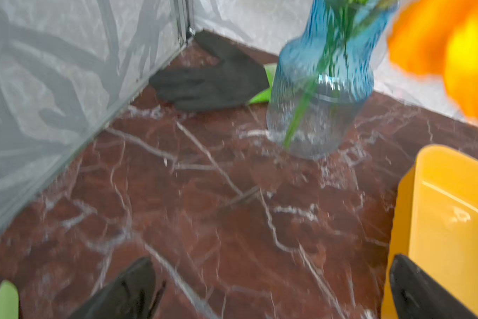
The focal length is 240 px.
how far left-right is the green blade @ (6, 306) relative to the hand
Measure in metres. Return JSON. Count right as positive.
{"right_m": -0.223}
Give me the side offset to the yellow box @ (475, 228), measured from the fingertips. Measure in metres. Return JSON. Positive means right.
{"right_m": 0.276}
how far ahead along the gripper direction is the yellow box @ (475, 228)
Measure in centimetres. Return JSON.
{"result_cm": 16.9}
